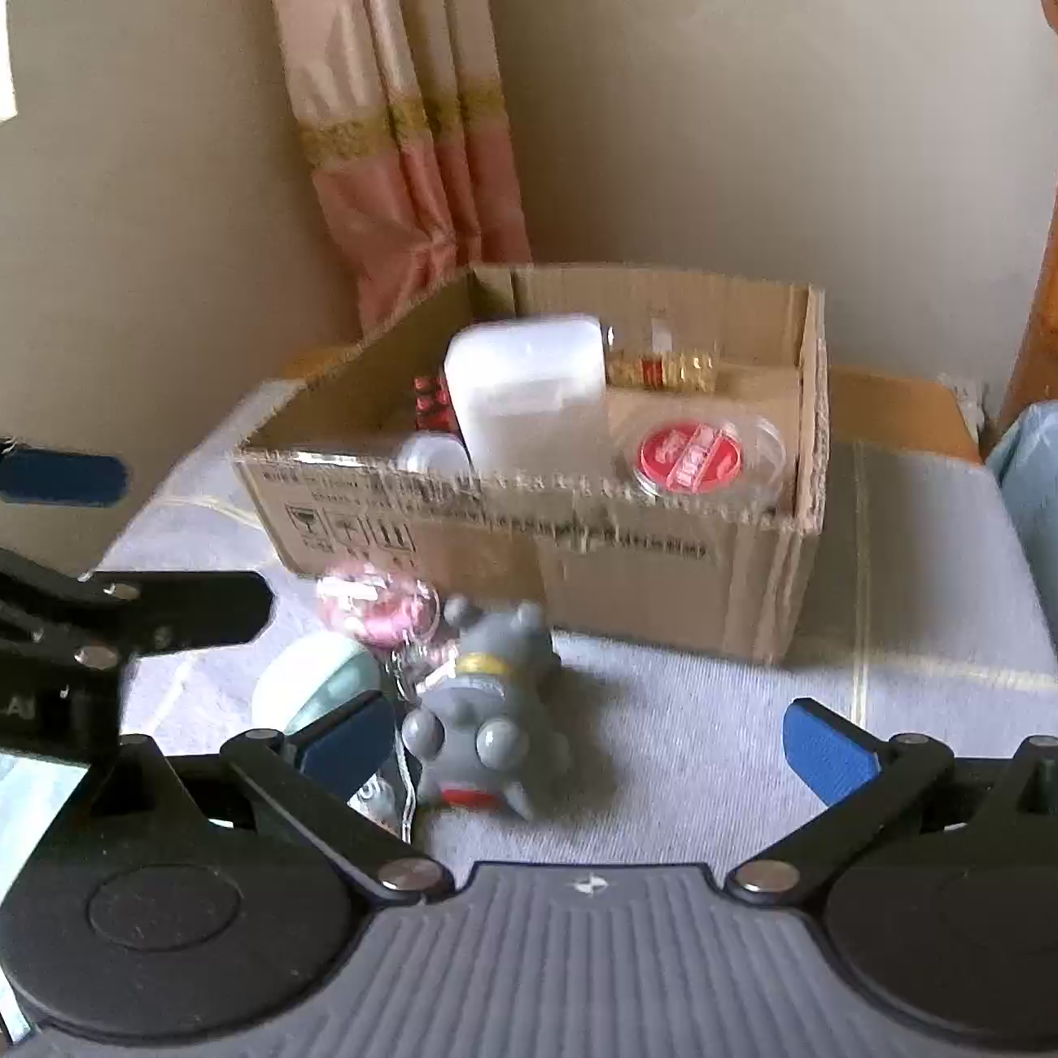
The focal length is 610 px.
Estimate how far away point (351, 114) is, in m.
0.485
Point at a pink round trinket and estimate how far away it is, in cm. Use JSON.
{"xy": [376, 607], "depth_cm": 25.0}
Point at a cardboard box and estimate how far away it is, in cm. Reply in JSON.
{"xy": [628, 562], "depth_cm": 21.3}
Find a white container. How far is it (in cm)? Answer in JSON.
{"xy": [531, 391], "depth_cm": 23.2}
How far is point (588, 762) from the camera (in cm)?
21.7
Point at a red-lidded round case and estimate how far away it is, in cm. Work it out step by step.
Pixel: (689, 458)
Endpoints: (620, 440), (786, 463)
Span in the image = sqrt((786 - 620)**2 + (463 - 440)**2) = 168 px
True span ~ 7.1 cm
Depth = focal length * true span / span in the image = 610 * 7.1 / 168 = 25.8 cm
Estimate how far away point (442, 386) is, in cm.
32.3
